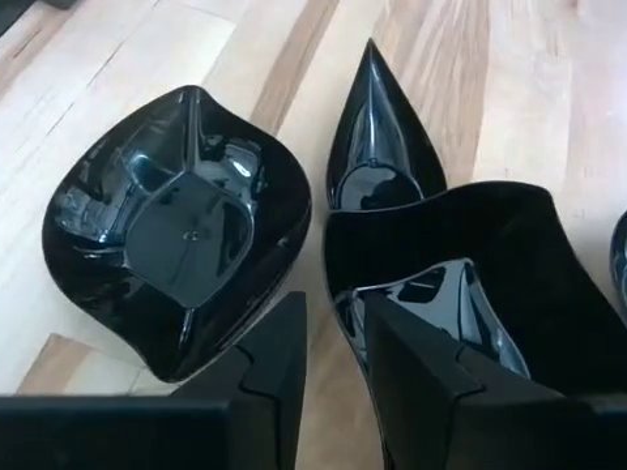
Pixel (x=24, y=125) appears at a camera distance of 17.8 cm.
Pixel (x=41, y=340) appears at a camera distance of 14.7 cm.
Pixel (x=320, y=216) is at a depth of 18.0 cm.
